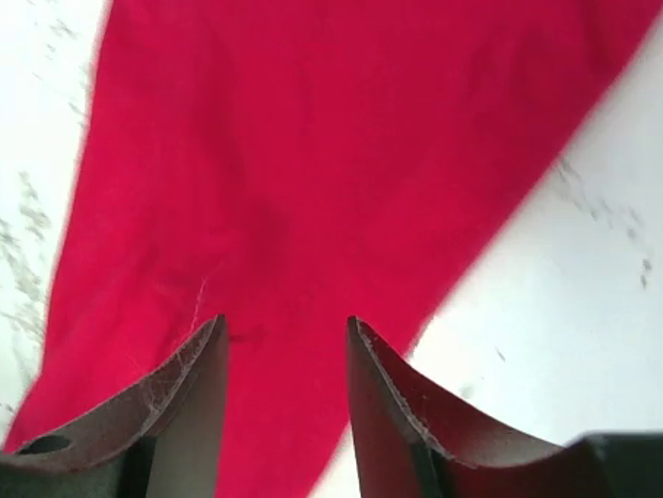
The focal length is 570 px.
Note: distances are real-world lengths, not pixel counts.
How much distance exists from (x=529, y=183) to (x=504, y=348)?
0.068m

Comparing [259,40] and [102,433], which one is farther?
[259,40]

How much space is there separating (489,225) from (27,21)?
1.025 feet

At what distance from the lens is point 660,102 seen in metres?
0.202

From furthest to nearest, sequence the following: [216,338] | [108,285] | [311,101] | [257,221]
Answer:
1. [108,285]
2. [257,221]
3. [311,101]
4. [216,338]

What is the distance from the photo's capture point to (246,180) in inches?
10.78

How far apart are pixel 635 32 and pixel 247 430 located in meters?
0.245

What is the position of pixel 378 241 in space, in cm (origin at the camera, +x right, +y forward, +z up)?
(2.0, 24.9, 0.3)

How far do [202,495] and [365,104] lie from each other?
7.08 inches

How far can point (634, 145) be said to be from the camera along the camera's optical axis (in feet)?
0.681

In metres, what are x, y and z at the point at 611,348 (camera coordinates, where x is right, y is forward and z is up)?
(0.105, 0.220, -0.037)

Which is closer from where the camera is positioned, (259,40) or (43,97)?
(259,40)

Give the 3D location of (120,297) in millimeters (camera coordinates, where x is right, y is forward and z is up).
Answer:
(-126, 333, -29)

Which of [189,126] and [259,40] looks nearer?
[259,40]

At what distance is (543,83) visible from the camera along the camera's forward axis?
0.216 meters

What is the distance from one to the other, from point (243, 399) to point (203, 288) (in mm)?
62

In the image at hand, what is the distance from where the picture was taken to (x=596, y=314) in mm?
221

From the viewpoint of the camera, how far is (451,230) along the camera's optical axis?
9.35 inches

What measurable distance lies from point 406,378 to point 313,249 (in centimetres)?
16.3

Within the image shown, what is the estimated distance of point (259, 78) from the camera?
10.37 inches

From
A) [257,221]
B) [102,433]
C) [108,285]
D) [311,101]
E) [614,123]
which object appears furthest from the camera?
[108,285]

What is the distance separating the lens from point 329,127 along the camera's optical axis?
252 mm

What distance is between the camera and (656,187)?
0.206 m
